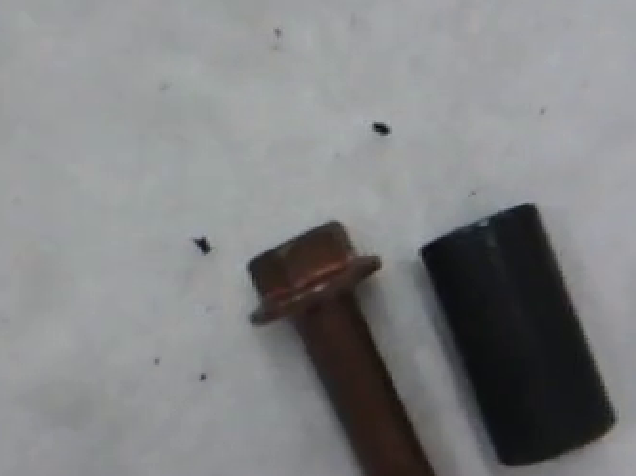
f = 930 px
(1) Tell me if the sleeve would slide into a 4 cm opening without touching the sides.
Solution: Yes
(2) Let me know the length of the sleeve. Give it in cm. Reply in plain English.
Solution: Probably 3.4 cm.
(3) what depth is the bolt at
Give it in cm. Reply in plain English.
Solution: I'd estimate 13.0 cm.
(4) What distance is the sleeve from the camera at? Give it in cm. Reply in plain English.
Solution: Maybe 12.8 cm.
